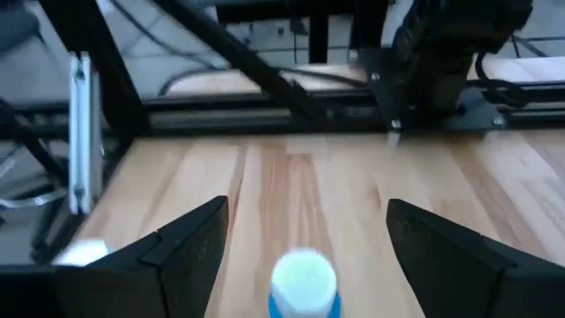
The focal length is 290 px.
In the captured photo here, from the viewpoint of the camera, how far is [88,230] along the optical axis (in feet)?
0.86

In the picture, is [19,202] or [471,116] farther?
[19,202]

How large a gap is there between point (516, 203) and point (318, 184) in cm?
17.7

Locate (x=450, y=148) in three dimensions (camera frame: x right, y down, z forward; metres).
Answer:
(0.183, -0.012, 0.311)

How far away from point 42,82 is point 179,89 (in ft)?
8.81

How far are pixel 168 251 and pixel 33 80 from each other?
314.9 centimetres

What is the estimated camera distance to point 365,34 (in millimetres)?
652

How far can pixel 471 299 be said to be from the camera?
6.6cm

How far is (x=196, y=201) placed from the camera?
28.0 centimetres

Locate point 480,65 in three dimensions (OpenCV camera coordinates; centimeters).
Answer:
(22.3, -10.6, 32.1)

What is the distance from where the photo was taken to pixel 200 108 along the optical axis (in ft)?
1.25

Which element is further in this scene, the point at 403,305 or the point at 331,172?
the point at 331,172

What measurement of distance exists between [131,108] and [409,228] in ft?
1.08

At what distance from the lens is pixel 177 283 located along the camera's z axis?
0.219 feet

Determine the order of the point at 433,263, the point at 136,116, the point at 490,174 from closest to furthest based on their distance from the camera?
1. the point at 433,263
2. the point at 490,174
3. the point at 136,116

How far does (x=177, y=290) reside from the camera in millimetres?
67

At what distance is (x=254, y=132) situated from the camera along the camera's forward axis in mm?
344
